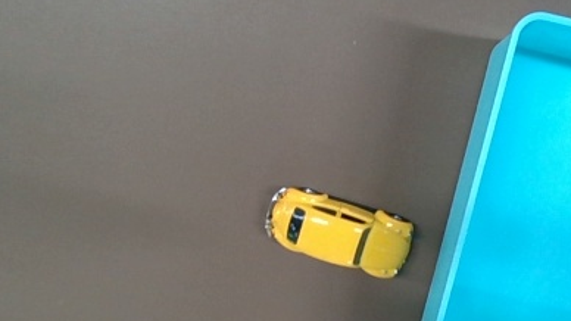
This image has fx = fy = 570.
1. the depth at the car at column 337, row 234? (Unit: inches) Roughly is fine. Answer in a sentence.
It's about 16 inches away.
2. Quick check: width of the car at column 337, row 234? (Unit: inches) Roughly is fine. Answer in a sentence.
I'd say 2 inches.
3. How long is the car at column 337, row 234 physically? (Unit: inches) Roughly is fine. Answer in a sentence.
It's about 4 inches long.
